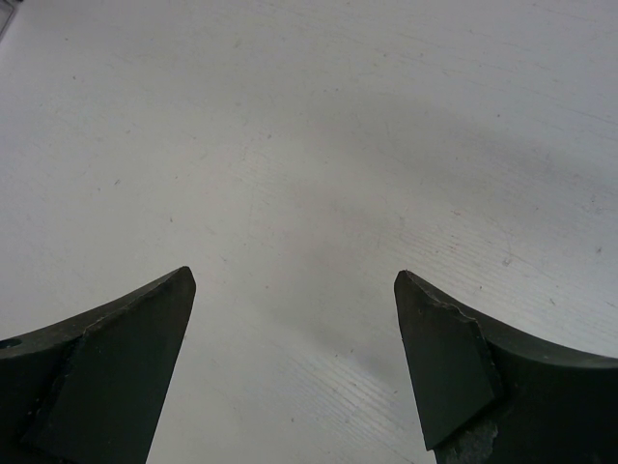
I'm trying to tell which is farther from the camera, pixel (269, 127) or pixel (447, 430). pixel (269, 127)
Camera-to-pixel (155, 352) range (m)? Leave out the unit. 0.115
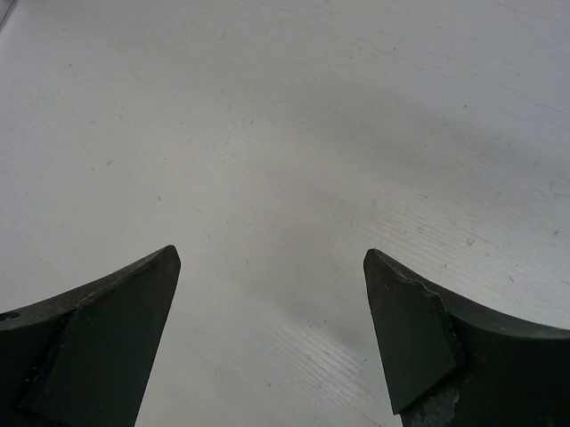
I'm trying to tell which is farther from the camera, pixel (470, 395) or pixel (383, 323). pixel (383, 323)
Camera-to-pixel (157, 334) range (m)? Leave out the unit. 0.127
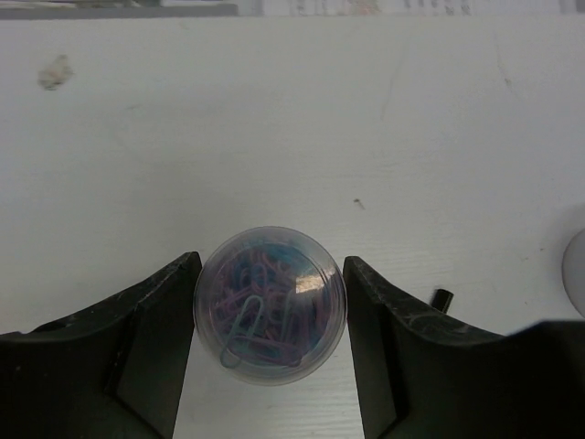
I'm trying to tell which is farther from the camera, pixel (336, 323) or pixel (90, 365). pixel (336, 323)
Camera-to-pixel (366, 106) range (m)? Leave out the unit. 0.299
